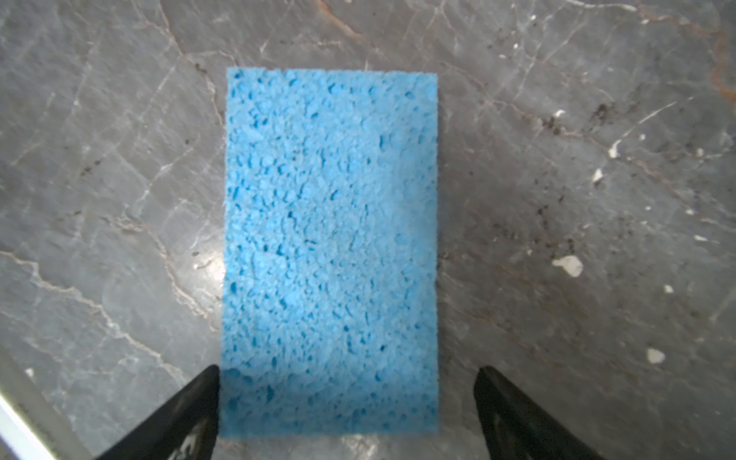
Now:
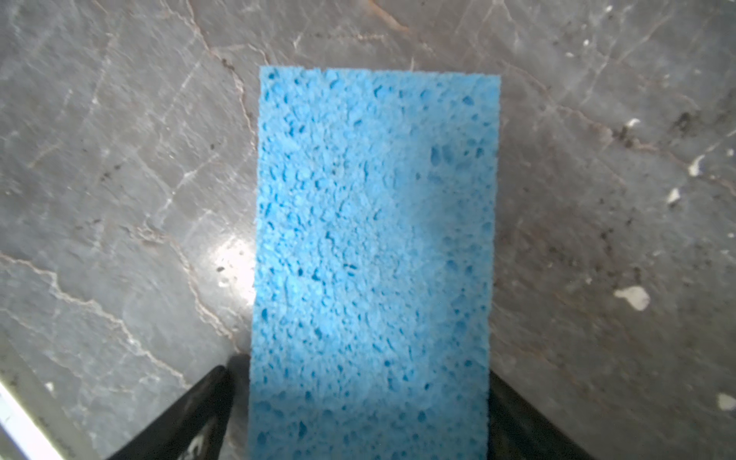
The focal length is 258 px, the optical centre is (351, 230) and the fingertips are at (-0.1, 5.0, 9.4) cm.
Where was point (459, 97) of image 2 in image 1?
[402, 92]
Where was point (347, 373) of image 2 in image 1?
[310, 339]
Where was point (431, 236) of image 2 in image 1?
[382, 213]
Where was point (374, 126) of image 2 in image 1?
[329, 118]
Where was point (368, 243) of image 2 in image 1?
[326, 221]
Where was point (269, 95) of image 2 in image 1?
[235, 92]
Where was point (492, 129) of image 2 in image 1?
[432, 119]
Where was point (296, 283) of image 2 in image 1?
[262, 258]
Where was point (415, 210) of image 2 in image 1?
[367, 190]
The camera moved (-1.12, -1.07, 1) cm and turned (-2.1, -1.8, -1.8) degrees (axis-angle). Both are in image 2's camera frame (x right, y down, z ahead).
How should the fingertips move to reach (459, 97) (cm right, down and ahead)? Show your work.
In image 1: (402, 92)
Lens distortion: small
With the camera's turn undone = (402, 92) rotated by (2.1, 1.8, 1.8) degrees = (416, 80)
Disparity in x = 416 - 459 = -43 px
Pixels from centre = 416 - 351 = 65 px
Depth = (focal length · move right - pixels from centre · move ahead) / disparity = (258 · (-1.12) - 65 · 1) / (-43) = (-288.96 - 65) / (-43) = -353.96 / (-43) = 8.2 cm
Right of the camera ≈ 3.5 cm
Down from the camera ≈ -4.0 cm
Offset = (right, down, depth) - fingertips = (3.5, -4.0, 8.2) - (-0.1, 5.0, 9.4) = (3.6, -9.0, -1.2) cm
Between the fingers? no
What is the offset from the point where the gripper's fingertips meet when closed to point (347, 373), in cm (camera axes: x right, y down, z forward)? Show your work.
In image 1: (310, 339)
Lens distortion: small
With the camera's turn undone = (310, 339) rotated by (2.1, 1.8, 1.8) degrees = (316, 326)
Disparity in y = 326 - 373 = -47 px
Pixels from centre = 326 - 230 = 96 px
Depth = (focal length · move down - pixels from centre · move ahead) / disparity = (258 · (-1.07) - 96 · 1) / (-47) = (-276.06 - 96) / (-47) = -372.06 / (-47) = 7.9 cm
Right of the camera ≈ -0.1 cm
Down from the camera ≈ 4.1 cm
Offset = (right, down, depth) - fingertips = (-0.1, 4.1, 7.9) - (-0.1, 5.0, 9.4) = (0.0, -0.9, -1.5) cm
Between the fingers? maybe
